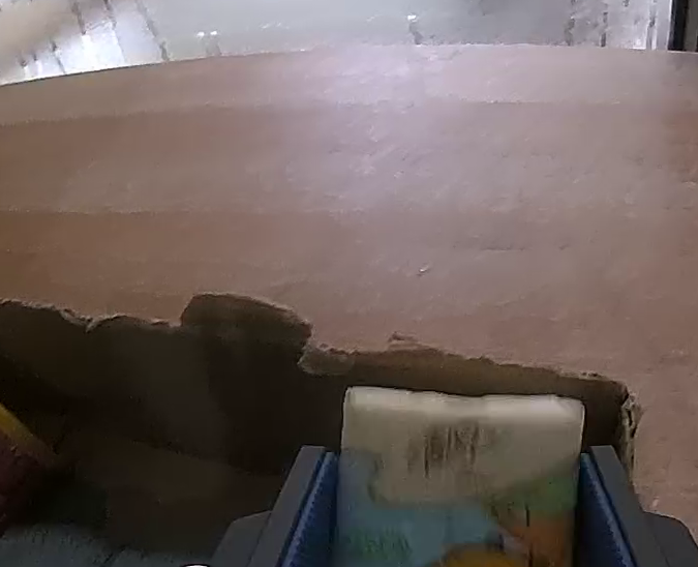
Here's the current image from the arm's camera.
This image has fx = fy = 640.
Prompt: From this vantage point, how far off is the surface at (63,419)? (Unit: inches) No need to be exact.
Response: Somewhere near 9 inches.

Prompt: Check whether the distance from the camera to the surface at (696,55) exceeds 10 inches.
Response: Yes

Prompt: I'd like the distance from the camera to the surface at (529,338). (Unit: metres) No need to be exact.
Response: 0.23 metres from the camera.

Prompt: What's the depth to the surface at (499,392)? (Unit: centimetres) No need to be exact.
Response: Roughly 14 centimetres.

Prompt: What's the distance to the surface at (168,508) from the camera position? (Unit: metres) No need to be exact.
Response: It's 0.20 metres away.

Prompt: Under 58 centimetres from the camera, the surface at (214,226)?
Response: Yes

